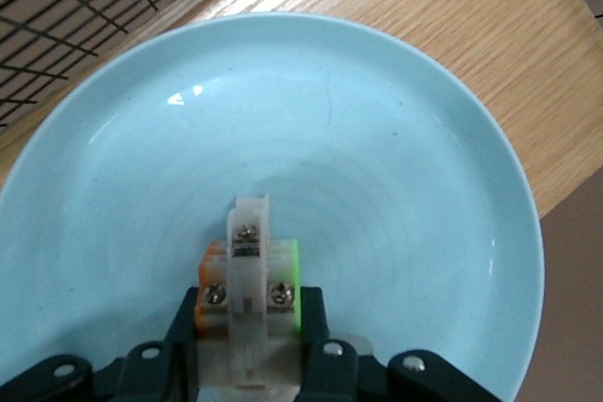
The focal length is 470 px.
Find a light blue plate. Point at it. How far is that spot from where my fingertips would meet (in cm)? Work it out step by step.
Where the fingertips would meet: pixel (254, 314), depth ~ 16.4 cm
Light blue plate: pixel (383, 165), depth ~ 17.4 cm
Forward = object depth - fingertip depth = 17.4 - 16.4 = 1.0 cm
Right of the fingertips ~ 4.7 cm
Down from the fingertips ~ -5.2 cm
Straight-line distance = sqrt(forward**2 + right**2 + down**2) = sqrt(1.0**2 + 4.7**2 + (-5.2)**2) = 7.1 cm
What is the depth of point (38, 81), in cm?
15.9
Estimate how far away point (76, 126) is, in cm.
14.7
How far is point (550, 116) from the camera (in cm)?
18.6
